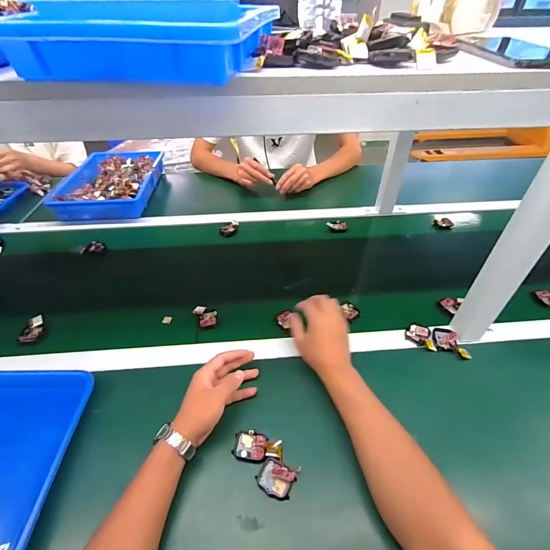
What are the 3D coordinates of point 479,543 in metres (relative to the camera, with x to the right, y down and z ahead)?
(0.194, 0.255, 0.302)

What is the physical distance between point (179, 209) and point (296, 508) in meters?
0.974

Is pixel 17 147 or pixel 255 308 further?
pixel 17 147

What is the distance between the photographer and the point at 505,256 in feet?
1.519

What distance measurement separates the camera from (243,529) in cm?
38.1

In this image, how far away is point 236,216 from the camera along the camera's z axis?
900mm

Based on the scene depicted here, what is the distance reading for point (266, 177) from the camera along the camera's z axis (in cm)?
90.0

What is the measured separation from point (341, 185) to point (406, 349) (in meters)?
0.614

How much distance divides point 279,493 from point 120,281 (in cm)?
51.5

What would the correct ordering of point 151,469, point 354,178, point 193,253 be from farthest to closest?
1. point 354,178
2. point 193,253
3. point 151,469

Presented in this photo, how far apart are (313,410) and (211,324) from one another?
0.244 m

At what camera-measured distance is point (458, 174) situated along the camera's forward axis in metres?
1.068

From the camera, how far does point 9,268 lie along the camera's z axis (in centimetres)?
139.5

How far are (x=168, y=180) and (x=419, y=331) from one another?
93.2 centimetres

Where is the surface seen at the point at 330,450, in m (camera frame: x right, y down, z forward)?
(0.075, 0.235, 0.427)

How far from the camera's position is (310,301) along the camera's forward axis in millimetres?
527

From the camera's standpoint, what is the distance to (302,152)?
3.696 feet

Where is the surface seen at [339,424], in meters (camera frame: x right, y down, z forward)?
(0.091, 0.209, 0.444)

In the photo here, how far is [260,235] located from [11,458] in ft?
2.118

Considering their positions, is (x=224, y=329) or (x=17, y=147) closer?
(x=224, y=329)

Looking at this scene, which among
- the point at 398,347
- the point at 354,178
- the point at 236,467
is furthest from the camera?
the point at 354,178

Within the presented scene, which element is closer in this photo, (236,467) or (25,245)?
(236,467)

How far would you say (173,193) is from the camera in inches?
44.07
